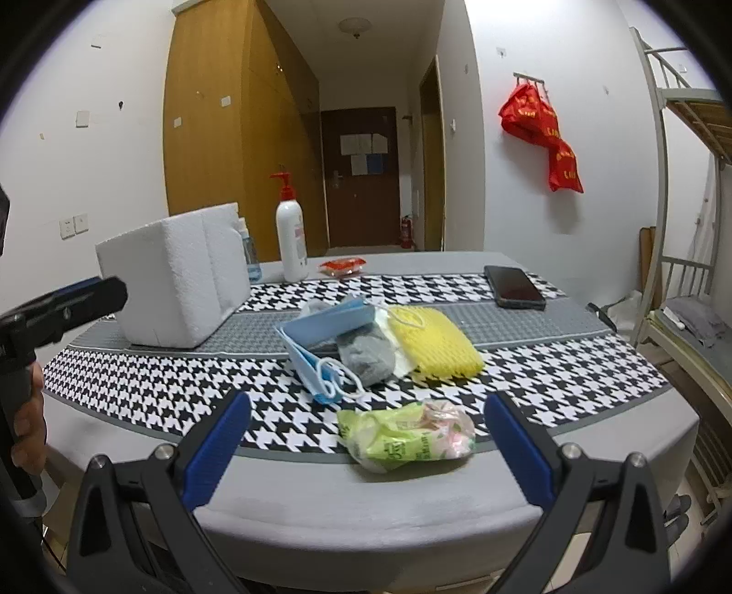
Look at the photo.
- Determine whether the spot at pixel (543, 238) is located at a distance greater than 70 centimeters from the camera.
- Yes.
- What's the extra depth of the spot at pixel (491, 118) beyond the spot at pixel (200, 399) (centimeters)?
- 83.3 centimeters.
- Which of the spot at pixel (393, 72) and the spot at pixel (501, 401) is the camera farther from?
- The spot at pixel (393, 72).
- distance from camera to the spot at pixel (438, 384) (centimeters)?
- 23.4 centimeters.
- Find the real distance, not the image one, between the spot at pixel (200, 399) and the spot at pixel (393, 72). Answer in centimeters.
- 428.4 centimeters.
